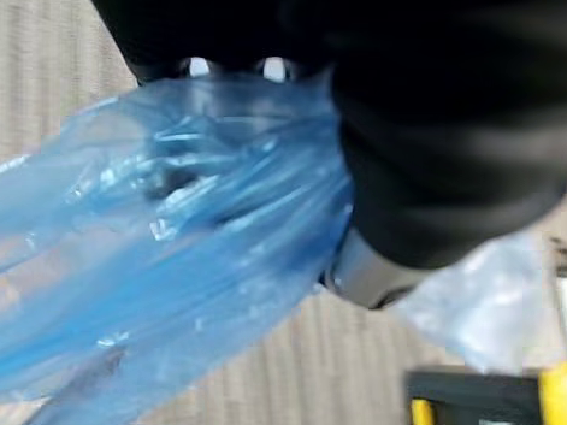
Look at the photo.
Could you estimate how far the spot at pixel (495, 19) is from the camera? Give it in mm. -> The camera is 45 mm from the spot at pixel (495, 19).
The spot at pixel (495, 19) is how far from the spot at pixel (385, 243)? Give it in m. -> I'd say 0.05 m.
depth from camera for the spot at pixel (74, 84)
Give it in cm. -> Around 66 cm.
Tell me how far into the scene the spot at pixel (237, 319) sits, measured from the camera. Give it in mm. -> Around 116 mm.
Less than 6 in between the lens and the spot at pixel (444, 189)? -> yes
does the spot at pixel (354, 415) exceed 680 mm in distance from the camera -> yes
